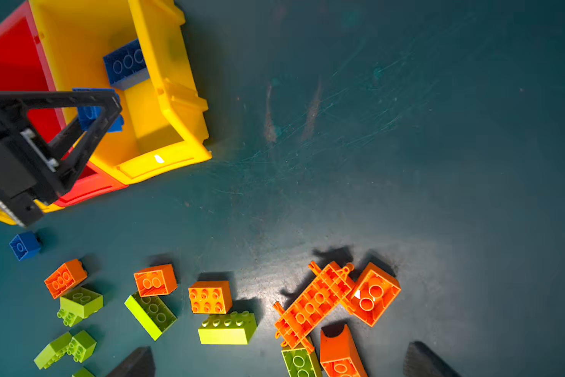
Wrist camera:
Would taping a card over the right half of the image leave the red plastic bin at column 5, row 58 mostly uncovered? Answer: Yes
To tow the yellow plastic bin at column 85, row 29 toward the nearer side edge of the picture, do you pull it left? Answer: Yes
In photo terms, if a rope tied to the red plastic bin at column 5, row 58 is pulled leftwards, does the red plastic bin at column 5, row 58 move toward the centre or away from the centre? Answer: Away from the centre
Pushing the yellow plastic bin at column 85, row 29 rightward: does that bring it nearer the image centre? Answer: Yes
